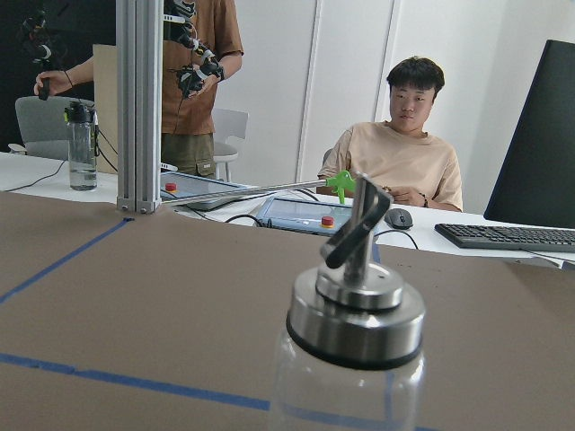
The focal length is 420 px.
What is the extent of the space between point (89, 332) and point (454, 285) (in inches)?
17.69

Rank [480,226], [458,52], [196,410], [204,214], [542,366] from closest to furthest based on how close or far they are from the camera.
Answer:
1. [196,410]
2. [542,366]
3. [204,214]
4. [480,226]
5. [458,52]

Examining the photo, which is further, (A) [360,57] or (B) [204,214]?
(A) [360,57]

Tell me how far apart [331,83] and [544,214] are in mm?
1888

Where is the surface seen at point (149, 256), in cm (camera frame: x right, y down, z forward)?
(-18.6, 5.7, 55.6)

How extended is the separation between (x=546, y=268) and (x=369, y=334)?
651 millimetres

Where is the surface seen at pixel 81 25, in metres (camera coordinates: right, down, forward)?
(-0.628, -0.572, 1.256)

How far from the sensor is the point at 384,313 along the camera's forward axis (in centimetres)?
14.6

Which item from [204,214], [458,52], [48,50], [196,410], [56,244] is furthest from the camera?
[458,52]

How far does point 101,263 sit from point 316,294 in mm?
444

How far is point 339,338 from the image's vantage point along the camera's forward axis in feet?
0.462

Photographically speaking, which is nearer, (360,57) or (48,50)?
(48,50)

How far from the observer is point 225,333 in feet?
1.336

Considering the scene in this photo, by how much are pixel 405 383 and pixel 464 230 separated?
1044 mm

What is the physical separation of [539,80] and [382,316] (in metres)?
0.697

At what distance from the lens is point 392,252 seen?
26.04 inches

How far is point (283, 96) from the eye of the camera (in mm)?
2521

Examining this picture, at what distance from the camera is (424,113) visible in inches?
65.21

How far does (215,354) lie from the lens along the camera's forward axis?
1.231ft

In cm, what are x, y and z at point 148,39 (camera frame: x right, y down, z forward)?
(-20.6, -25.7, 61.2)

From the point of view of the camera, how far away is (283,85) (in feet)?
8.213

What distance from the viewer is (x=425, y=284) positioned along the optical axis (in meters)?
0.564

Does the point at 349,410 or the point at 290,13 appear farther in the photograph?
the point at 290,13
